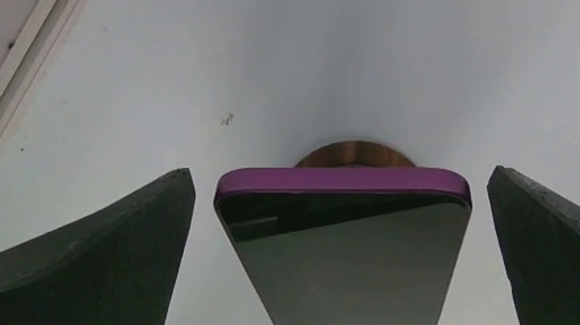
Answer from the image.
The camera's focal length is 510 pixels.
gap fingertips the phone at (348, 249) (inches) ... 1.1
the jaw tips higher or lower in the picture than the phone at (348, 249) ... higher
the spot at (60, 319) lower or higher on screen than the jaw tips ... lower
